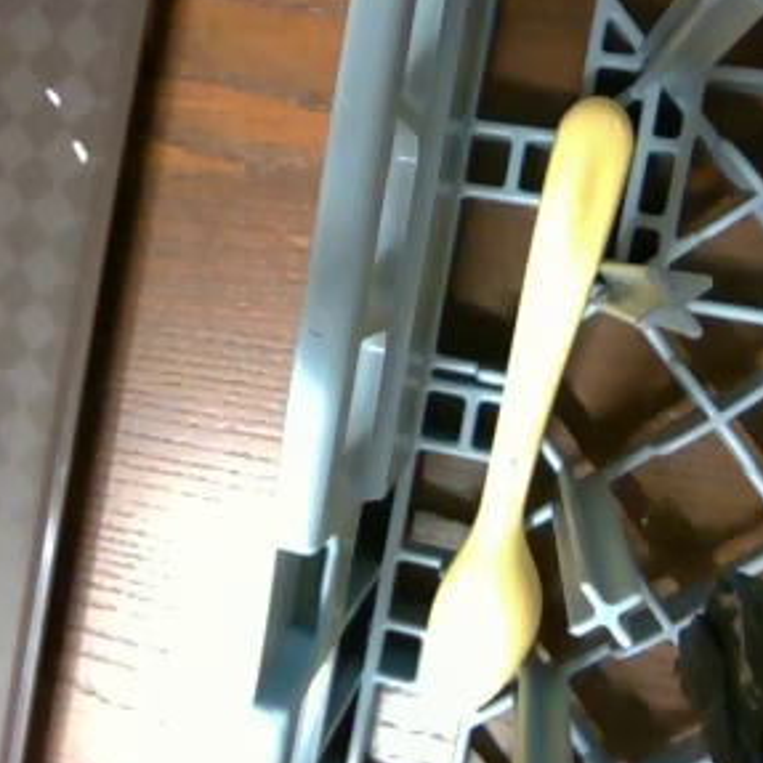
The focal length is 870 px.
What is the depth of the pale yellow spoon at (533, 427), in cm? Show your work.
Physical size ≈ 15.1 cm
Edge pixels: (459, 711), (619, 107)
Apparent size = sqrt((619 - 459)^2 + (711 - 107)^2) = 625 px
Distance from the camera = focal length * physical size / apparent size = 870 * 15.1 / 625 = 21.0 cm
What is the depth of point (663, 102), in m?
0.204
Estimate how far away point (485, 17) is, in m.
0.216
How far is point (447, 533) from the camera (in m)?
0.242
